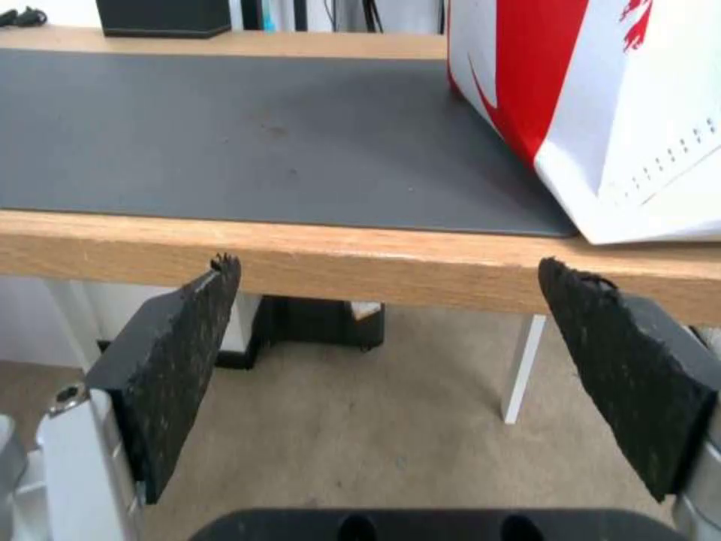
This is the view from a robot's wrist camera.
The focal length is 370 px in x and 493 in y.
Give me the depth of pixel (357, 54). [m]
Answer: Maybe 0.565 m.
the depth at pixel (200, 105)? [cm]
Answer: Roughly 36.9 cm.
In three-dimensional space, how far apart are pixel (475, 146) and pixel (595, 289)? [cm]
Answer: I'd say 21.0 cm.
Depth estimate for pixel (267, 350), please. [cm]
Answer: Looks like 130.2 cm.
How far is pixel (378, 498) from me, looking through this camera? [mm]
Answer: I'd say 964 mm.
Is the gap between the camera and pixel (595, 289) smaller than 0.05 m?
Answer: No.
